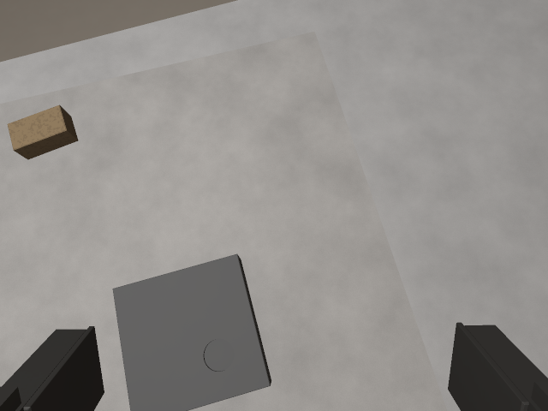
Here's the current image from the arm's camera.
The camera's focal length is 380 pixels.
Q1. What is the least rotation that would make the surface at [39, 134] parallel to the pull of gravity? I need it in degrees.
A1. 89 deg

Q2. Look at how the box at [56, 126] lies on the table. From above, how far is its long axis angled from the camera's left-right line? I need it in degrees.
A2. 23 deg

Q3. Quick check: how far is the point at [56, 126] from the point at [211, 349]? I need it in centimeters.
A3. 29.2 cm

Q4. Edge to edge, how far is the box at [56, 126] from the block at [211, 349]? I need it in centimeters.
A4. 18.5 cm

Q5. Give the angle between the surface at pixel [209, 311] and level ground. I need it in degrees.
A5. 0 deg

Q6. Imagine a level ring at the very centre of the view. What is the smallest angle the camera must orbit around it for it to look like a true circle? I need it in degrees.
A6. 17 deg

